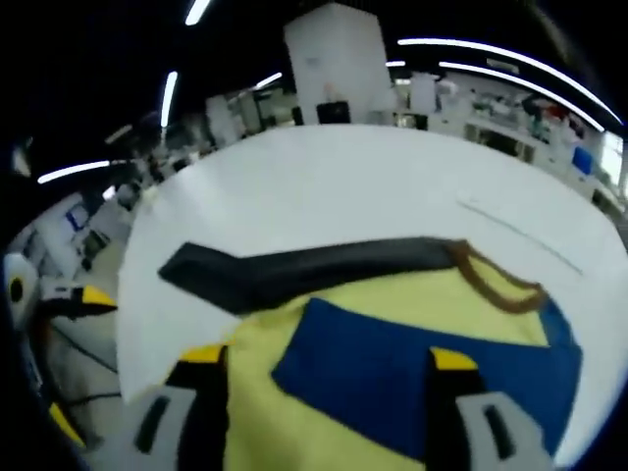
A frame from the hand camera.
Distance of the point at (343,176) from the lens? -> about 42.7 centimetres
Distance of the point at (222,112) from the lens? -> about 397.5 centimetres
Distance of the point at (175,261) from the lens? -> about 30.0 centimetres
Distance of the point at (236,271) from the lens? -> about 24.5 centimetres
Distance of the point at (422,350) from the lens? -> about 14.0 centimetres
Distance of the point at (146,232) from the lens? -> about 45.2 centimetres
